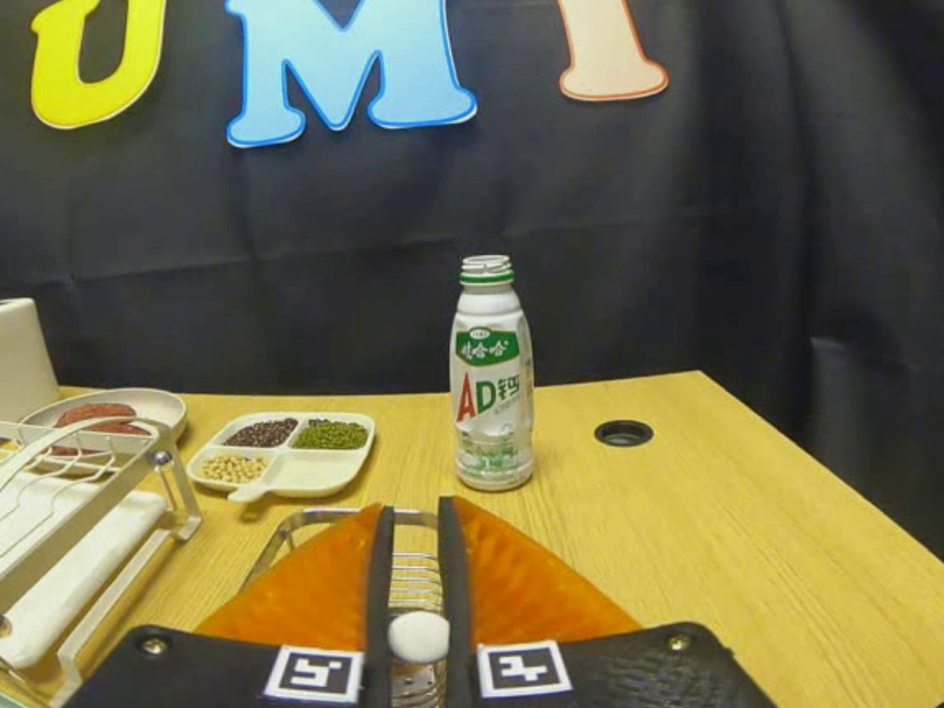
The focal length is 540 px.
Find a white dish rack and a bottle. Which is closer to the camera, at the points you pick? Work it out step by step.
White dish rack: pixel (2, 539), depth ~ 26.6 cm
Bottle: pixel (493, 344), depth ~ 35.7 cm
Comparison: 26.6 < 35.7
Closer to the camera: white dish rack
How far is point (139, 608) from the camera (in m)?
0.240
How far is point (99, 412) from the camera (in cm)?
51.8
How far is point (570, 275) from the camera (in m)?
0.704
